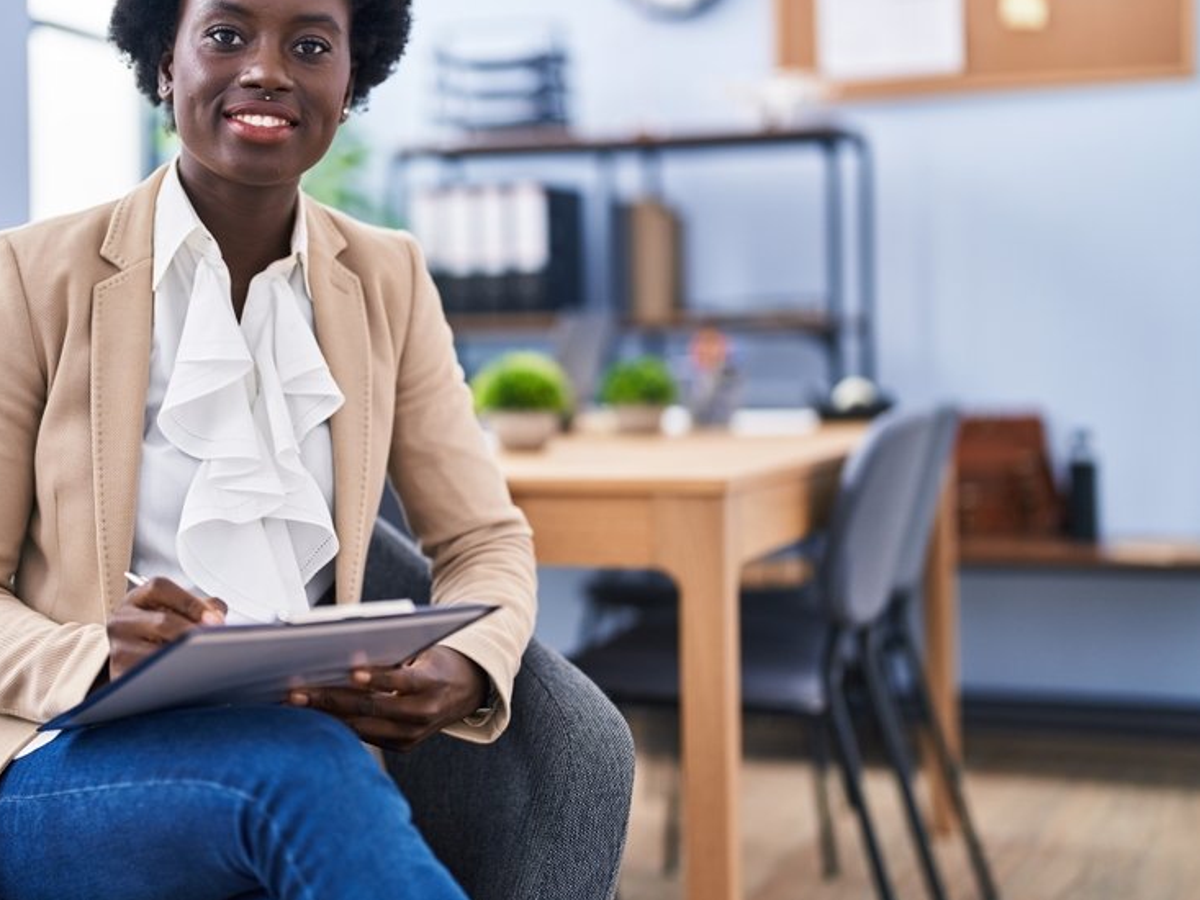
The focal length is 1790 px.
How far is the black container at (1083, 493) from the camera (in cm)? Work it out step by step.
Endpoints: (1080, 428), (1083, 543)
True size ≈ 26.0 cm
Size in the image = √((1083 - 1080)² + (543 - 428)²) = 115 px
Distance = focal length × true size / size in the image = 1790 × 26.0 / 115 = 404.7 cm
